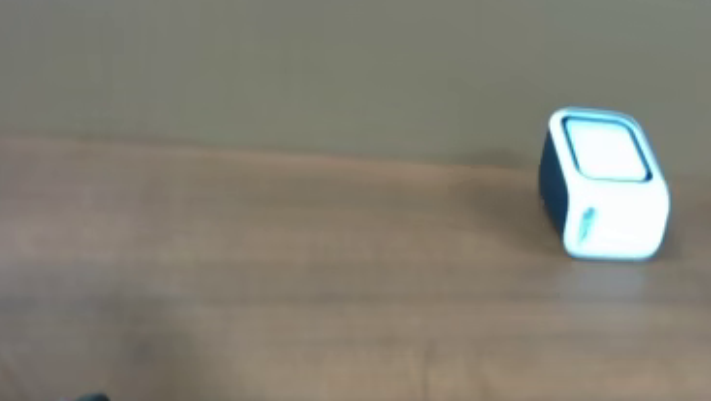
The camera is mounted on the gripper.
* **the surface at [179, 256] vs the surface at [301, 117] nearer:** surface at [179, 256]
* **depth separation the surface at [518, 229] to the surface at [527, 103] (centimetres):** 8.4
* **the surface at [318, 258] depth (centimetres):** 48.1
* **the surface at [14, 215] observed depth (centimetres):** 50.7
